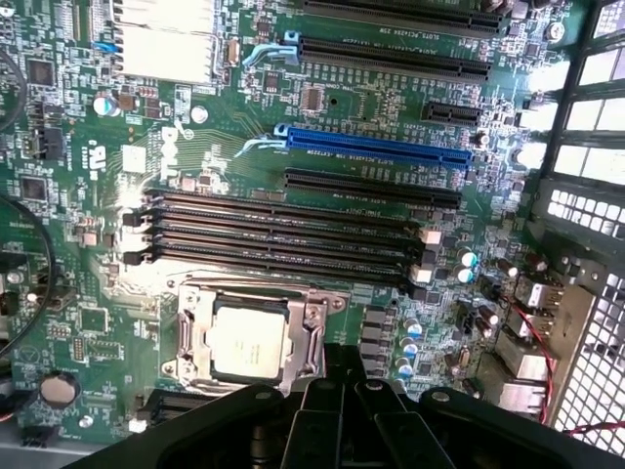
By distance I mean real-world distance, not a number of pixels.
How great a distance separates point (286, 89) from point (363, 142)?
0.151 feet

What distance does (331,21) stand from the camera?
7.04 inches

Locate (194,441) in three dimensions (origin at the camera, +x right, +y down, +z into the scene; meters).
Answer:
(-0.024, 0.042, 0.079)

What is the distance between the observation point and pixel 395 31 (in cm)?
18.0

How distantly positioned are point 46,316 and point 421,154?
22.9cm

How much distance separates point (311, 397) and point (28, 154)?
0.643 feet

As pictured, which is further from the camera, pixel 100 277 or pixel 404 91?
pixel 100 277

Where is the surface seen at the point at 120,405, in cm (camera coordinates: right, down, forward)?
(-12.1, 10.6, 24.1)

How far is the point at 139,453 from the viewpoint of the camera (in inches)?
2.87

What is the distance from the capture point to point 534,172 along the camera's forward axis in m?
0.20

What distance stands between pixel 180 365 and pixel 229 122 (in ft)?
0.47

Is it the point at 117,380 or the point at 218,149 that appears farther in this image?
the point at 117,380

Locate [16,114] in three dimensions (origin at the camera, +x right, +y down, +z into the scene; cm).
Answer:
(-14.1, -5.9, 18.1)

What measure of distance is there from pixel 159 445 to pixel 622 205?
0.17 m

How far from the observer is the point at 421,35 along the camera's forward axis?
0.593 ft

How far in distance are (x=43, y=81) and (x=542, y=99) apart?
247mm

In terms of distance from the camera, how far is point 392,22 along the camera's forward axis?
17.8cm

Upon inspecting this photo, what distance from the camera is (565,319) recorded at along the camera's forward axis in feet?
0.64

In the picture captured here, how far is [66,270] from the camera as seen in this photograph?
0.21 meters

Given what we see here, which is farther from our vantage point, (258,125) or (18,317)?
(18,317)

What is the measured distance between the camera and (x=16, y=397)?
233 millimetres
